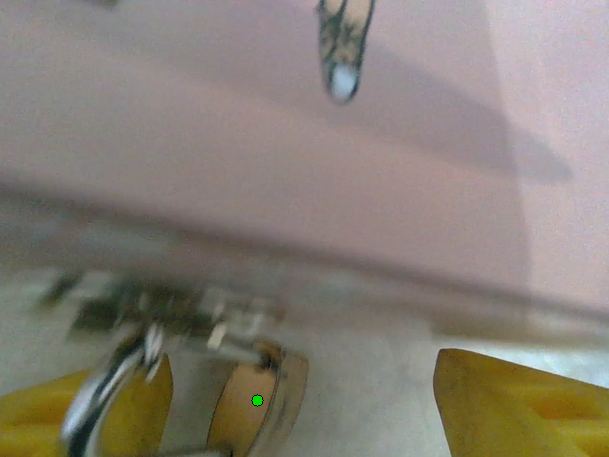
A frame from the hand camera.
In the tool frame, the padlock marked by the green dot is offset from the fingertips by 11 mm to the left, 2 mm down and 7 mm back.
